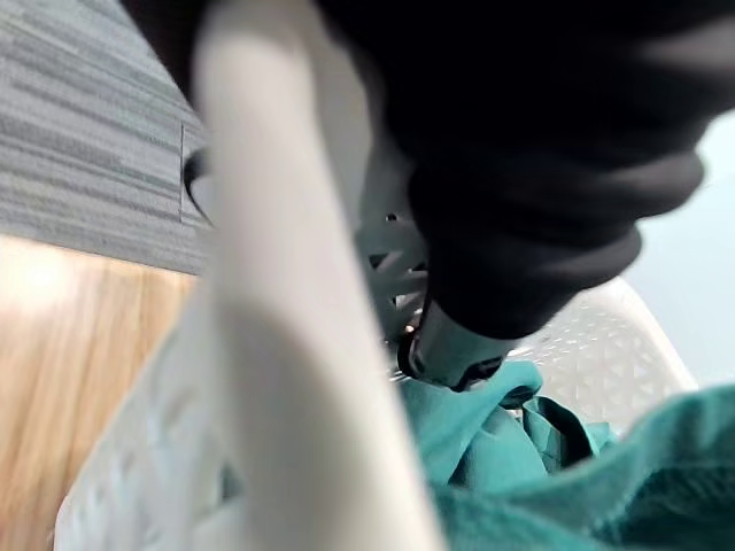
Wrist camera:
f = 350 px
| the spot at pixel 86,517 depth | 87 mm. |
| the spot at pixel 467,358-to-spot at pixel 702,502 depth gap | 25 mm. |
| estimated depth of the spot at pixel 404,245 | 73 mm. |
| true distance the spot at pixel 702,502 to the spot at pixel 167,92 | 1103 mm. |
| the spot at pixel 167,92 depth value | 847 mm. |
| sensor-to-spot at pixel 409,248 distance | 74 mm. |
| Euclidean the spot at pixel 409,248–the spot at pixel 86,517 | 106 mm. |
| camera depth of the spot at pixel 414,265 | 78 mm. |
